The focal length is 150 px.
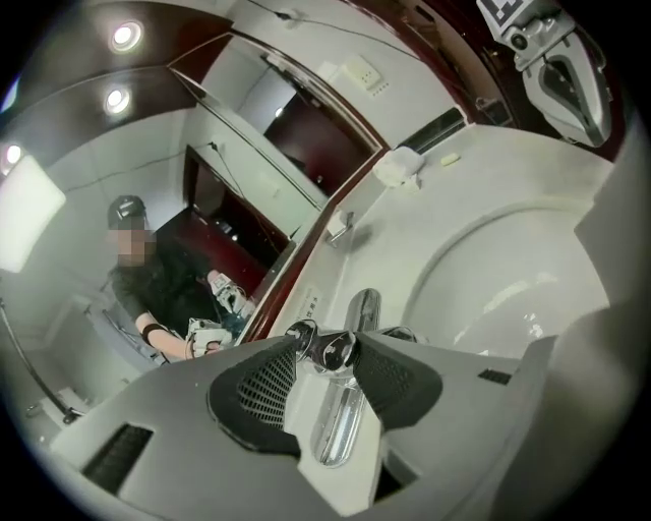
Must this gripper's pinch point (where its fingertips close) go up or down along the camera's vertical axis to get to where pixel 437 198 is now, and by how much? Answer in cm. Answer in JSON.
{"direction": "up", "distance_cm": 19.1}

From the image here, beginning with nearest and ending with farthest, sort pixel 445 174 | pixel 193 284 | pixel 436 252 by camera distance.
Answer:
pixel 436 252 → pixel 445 174 → pixel 193 284

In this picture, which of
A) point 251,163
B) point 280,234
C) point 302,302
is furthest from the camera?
point 280,234

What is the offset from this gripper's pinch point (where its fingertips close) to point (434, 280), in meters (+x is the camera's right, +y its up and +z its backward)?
(0.159, 0.021, -0.089)

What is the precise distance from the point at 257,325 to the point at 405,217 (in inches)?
15.33

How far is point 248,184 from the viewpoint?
0.886 meters

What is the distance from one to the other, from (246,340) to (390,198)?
547mm

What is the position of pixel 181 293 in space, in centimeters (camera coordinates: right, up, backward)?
(-71.9, -17.9, -61.1)

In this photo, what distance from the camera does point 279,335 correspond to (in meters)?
0.226

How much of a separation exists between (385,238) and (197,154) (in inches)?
53.83

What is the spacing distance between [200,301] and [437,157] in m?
1.215

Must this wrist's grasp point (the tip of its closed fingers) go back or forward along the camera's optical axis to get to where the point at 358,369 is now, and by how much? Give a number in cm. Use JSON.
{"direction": "back", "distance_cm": 2.3}

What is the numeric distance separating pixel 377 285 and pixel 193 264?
3.008 ft

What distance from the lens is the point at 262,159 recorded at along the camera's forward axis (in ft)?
2.419

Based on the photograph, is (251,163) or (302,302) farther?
(251,163)

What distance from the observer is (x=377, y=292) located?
0.257 m

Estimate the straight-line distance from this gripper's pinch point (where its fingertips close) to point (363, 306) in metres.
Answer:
0.161

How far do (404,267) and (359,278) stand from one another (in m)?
0.102

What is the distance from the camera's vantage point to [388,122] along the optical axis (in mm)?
476

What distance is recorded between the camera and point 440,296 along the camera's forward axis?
0.177m

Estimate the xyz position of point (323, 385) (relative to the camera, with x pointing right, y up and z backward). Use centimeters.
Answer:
(0.2, -18.8, -19.0)

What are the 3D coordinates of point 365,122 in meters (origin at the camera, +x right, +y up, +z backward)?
(0.176, 0.560, -0.498)

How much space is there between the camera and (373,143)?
0.551 m

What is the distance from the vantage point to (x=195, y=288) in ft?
2.202

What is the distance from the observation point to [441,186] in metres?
0.306

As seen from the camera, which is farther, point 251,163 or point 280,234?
point 280,234
